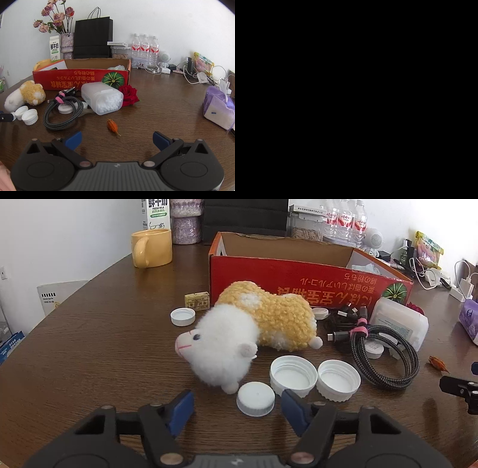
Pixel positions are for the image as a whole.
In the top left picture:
Question: How far is the small orange dried pod at column 113, row 127 from me, looking through this camera? Reply in plain English.
Answer: 18.1 cm or so.

Question: Identify whichever of point column 112, row 154 and point column 50, row 29 lies farther from the camera. Reply in plain English.
Answer: Farther: point column 50, row 29

Question: Depth to point column 189, row 114, please. Reply in plain English.
Answer: 23.9 cm.

Question: Find the depth of point column 180, row 140. Reply in plain English.
Answer: Roughly 8.0 cm.

Question: Depth-wise, point column 132, row 140 or point column 83, row 111: which comes first? Reply in plain English.
Answer: Point column 132, row 140, I think.

